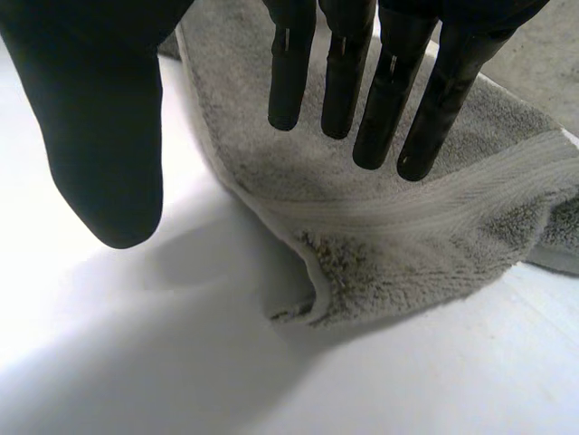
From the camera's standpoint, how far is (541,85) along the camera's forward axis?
0.608 metres

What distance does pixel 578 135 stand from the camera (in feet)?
1.955

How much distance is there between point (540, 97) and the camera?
61.4 cm

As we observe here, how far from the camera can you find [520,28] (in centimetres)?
60.3

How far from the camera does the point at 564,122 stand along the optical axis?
603mm

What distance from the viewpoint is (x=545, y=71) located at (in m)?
0.599

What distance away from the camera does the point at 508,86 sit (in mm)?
637
